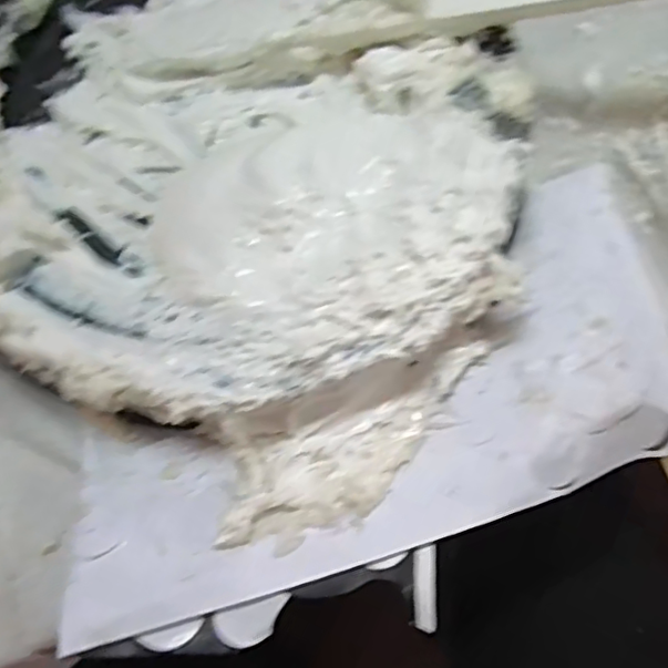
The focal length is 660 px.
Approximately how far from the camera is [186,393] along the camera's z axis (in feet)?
0.844

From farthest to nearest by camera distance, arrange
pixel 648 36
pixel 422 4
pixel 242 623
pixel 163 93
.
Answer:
pixel 648 36 > pixel 163 93 > pixel 422 4 > pixel 242 623

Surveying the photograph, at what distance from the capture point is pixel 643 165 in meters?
0.319

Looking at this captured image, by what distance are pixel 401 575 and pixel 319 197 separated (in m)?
0.161

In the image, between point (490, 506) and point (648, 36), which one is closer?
point (490, 506)

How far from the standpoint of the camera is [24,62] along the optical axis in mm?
329

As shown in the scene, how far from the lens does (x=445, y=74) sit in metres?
0.295

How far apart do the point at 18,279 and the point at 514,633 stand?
0.359m

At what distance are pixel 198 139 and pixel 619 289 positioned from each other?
0.210 m

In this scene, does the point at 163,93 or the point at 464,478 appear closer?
the point at 464,478

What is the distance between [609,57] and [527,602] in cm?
35.3

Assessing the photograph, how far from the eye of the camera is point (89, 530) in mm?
268

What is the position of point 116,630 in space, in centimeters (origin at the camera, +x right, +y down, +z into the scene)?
(-7.7, 10.9, 25.6)

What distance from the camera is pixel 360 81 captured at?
1.014 ft

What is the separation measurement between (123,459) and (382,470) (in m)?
0.108

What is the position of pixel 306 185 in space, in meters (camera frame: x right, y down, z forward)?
(-0.010, -0.063, 0.283)

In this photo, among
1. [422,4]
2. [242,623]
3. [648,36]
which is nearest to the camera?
[242,623]

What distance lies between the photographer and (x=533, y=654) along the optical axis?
16.35 inches

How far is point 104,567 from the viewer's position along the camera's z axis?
0.264m

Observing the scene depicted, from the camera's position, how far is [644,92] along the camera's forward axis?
1.166ft

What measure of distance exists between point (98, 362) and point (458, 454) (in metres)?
0.148

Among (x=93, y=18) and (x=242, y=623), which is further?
(x=93, y=18)

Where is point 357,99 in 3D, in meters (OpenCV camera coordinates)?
(0.013, -0.111, 0.312)
